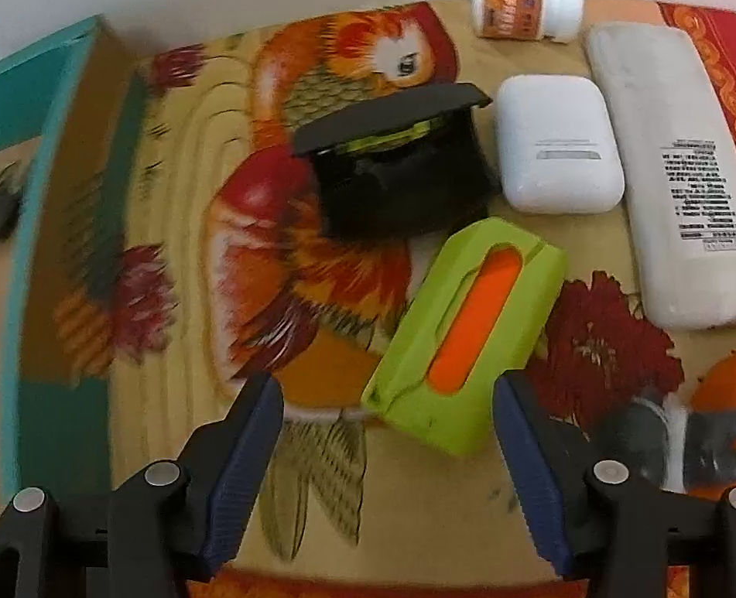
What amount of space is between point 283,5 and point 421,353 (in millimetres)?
174

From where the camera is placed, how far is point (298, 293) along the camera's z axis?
16.8 centimetres

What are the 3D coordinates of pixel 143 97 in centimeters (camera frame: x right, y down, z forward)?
(-11.1, -9.5, 19.9)

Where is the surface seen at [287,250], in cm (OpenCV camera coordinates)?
(-3.0, -1.8, 17.2)

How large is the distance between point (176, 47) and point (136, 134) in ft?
0.19

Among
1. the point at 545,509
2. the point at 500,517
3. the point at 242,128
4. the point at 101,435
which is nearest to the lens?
the point at 545,509

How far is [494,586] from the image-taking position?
0.435ft

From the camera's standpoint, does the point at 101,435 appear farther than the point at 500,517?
Yes

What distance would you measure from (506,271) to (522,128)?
51mm

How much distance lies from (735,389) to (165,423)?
7.50 inches

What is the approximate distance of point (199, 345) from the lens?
0.555 ft

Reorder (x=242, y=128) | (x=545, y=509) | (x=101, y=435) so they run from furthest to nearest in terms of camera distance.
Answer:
1. (x=242, y=128)
2. (x=101, y=435)
3. (x=545, y=509)

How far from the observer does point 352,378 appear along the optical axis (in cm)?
15.8

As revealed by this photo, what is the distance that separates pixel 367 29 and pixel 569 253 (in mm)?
133

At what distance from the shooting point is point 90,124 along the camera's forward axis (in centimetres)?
16.0

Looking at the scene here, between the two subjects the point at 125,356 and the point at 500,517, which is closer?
the point at 500,517

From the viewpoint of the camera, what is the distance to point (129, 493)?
0.07 meters

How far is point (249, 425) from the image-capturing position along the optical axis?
0.311 feet

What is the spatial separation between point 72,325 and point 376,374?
112 millimetres

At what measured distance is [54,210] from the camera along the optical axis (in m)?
0.14

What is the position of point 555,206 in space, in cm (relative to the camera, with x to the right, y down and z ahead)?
(6.2, -3.0, 14.8)

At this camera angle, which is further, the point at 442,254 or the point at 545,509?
the point at 442,254

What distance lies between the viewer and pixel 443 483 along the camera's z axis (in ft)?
0.47
